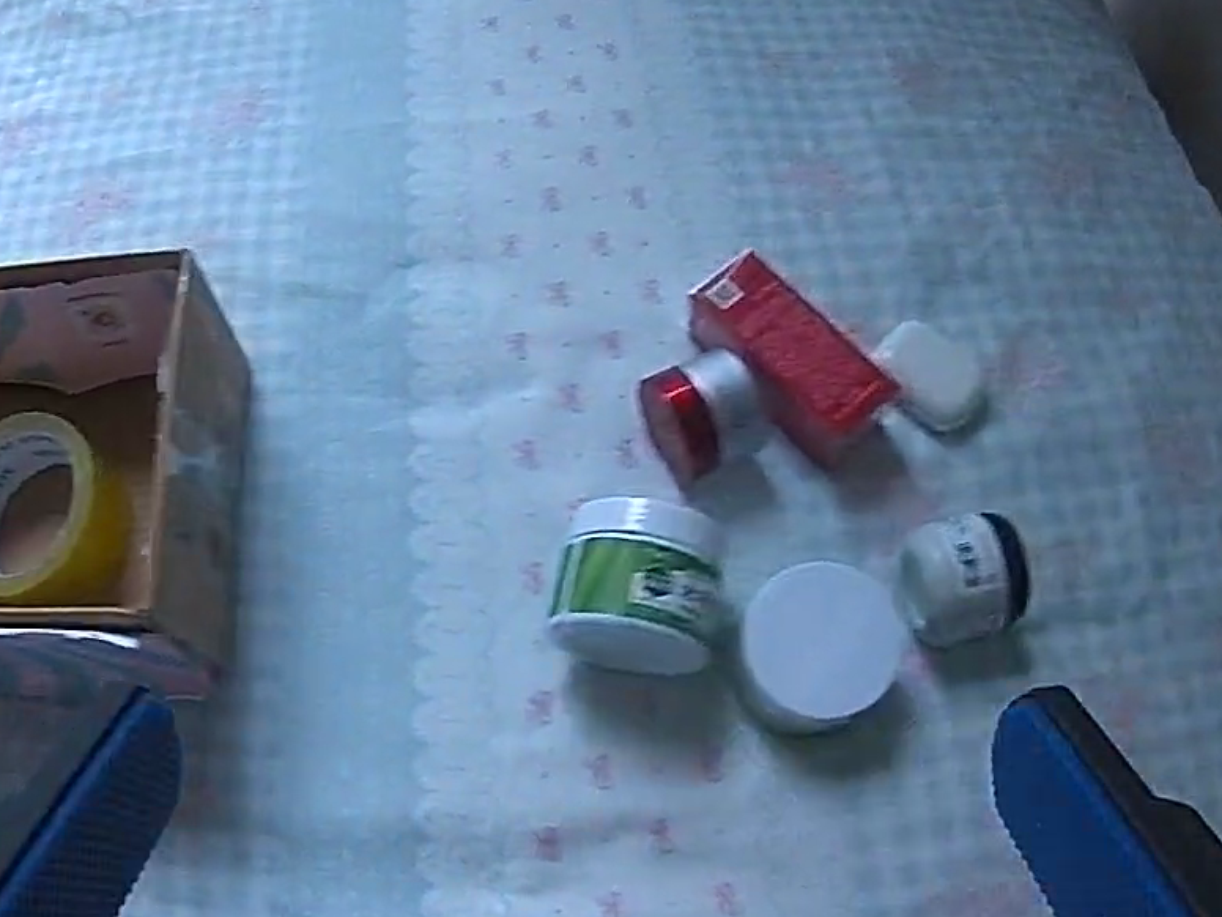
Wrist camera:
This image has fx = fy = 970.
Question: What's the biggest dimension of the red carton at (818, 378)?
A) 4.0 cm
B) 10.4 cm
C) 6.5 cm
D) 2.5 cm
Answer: B

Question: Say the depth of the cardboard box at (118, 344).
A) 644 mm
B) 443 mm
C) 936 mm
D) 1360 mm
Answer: B

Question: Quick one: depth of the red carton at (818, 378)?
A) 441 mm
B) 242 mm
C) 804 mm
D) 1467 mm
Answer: A

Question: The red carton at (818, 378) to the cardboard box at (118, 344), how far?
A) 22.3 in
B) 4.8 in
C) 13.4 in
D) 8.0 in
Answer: C

